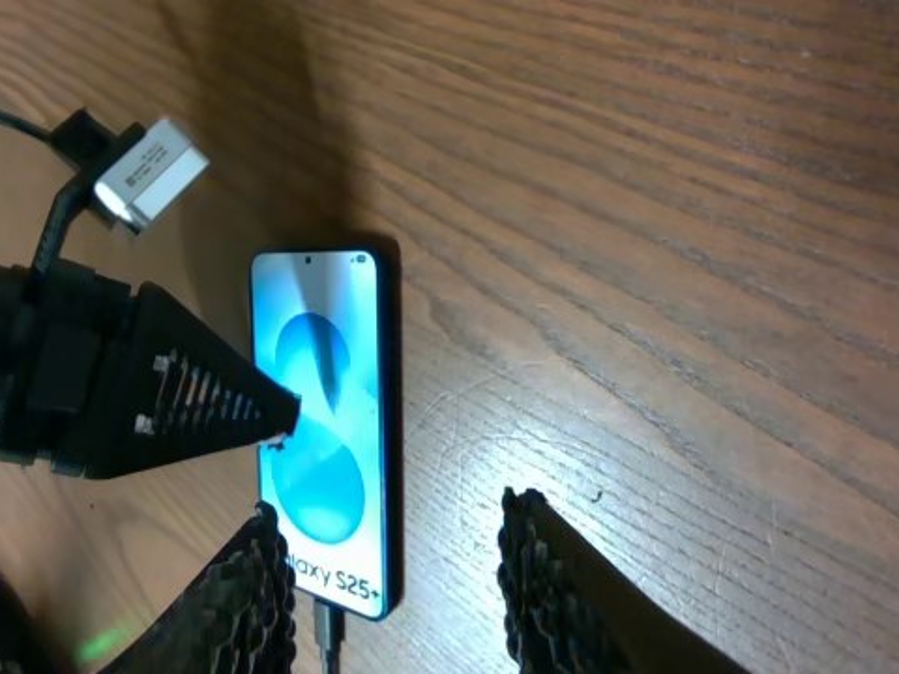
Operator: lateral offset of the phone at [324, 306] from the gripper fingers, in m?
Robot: Close to 0.022 metres left.
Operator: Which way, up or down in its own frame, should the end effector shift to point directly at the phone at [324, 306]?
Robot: Shift down.
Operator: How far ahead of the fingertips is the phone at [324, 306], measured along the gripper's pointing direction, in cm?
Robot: I'd say 16.3 centimetres.
